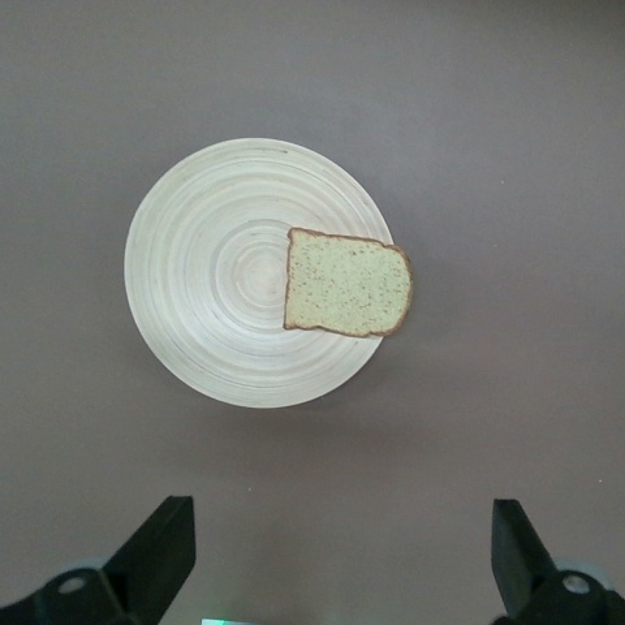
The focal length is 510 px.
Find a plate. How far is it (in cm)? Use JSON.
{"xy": [207, 237], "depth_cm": 57.0}
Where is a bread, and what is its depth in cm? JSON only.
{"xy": [349, 283], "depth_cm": 55.8}
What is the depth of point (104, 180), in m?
0.565
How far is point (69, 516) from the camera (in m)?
0.622
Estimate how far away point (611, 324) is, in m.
0.631
